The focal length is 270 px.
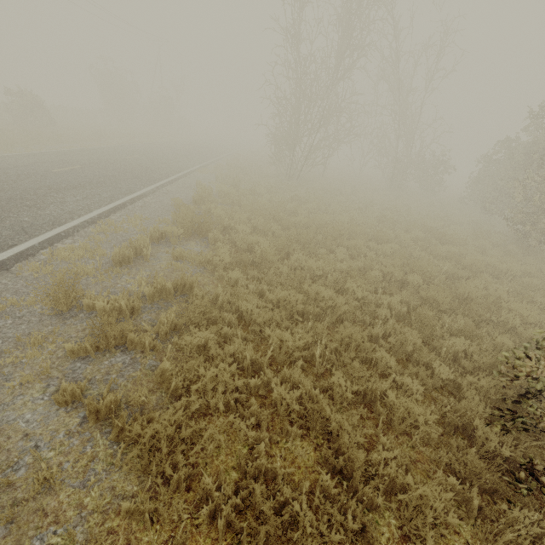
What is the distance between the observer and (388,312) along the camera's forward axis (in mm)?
5648

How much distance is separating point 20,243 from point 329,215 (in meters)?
10.4

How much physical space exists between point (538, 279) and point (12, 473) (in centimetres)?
1349

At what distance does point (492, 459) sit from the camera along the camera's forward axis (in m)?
3.56

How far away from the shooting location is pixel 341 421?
3.19 meters

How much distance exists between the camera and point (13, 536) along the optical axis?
217cm

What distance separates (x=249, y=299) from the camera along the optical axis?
17.6 ft

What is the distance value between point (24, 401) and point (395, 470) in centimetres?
417

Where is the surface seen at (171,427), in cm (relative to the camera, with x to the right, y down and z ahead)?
(-100, 153, 269)

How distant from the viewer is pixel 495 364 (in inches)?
177

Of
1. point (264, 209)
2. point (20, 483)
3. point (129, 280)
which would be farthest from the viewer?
point (264, 209)

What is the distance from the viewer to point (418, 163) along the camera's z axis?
70.9ft

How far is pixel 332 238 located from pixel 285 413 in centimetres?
692

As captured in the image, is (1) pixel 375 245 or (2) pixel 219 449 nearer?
(2) pixel 219 449

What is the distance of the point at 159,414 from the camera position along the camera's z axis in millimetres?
3357

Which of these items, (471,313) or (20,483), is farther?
(471,313)

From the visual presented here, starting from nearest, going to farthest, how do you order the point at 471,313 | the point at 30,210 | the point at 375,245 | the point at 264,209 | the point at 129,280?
the point at 129,280
the point at 471,313
the point at 30,210
the point at 375,245
the point at 264,209

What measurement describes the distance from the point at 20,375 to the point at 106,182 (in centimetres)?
960

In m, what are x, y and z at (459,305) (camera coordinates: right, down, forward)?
(4.34, 0.76, 6.32)

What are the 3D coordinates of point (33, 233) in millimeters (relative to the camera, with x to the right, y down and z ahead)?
(-5482, -889, 6254)

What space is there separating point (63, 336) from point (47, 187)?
7.63 meters

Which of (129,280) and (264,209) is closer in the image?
(129,280)

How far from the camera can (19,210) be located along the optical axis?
7102mm
